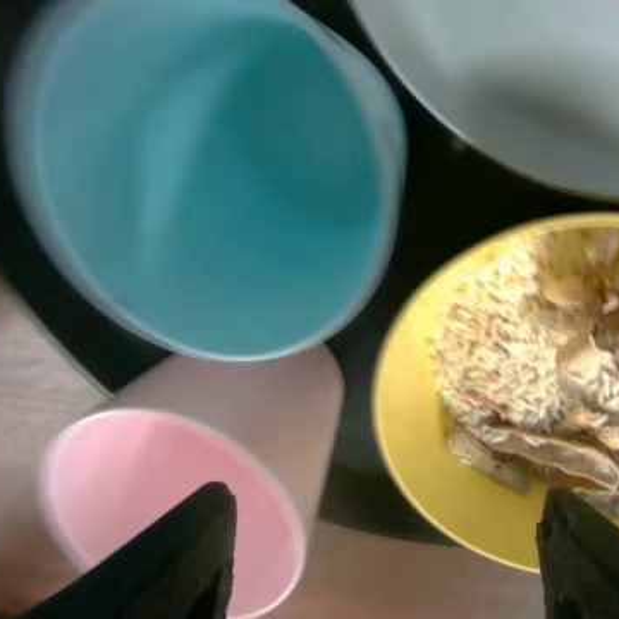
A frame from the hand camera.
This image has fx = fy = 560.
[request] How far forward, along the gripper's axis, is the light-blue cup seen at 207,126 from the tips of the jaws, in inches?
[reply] 3.8in
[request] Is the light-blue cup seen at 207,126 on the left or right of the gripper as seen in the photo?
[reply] left
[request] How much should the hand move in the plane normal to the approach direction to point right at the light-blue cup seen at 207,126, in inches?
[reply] left 2.0in, then up 2.1in
